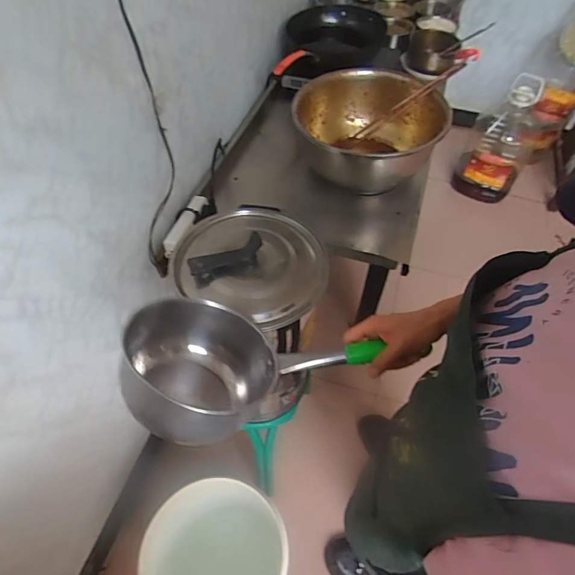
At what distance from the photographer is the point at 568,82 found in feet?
5.698

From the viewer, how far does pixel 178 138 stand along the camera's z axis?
0.906 m

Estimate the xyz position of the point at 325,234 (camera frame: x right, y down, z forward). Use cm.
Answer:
(9.8, -13.7, 107.3)

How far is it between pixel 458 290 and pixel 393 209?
766 mm

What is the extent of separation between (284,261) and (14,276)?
15.44 inches

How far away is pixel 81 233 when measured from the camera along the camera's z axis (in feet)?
2.331

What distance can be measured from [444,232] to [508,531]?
1771 millimetres

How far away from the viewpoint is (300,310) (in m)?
0.641

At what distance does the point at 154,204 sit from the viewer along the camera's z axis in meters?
0.872

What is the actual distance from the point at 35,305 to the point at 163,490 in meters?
0.806

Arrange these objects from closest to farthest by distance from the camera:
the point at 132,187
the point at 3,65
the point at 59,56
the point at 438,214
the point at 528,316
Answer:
the point at 528,316 < the point at 3,65 < the point at 59,56 < the point at 132,187 < the point at 438,214

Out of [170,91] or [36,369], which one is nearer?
[36,369]

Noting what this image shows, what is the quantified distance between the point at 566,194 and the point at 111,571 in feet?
7.032

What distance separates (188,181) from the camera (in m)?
1.007

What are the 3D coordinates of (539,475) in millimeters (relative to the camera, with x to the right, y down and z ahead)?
(130, 97, 217)

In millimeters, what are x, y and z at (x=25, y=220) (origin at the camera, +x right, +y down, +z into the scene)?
(-366, -94, 586)

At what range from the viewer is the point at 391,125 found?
1.113m

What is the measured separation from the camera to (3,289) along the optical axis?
58.6cm

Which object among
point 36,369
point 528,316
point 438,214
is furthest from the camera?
point 438,214

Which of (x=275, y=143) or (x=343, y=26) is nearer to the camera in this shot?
(x=275, y=143)

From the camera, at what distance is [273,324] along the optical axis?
2.022 feet

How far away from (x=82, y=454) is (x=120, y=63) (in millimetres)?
762

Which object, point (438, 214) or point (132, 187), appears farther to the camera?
point (438, 214)
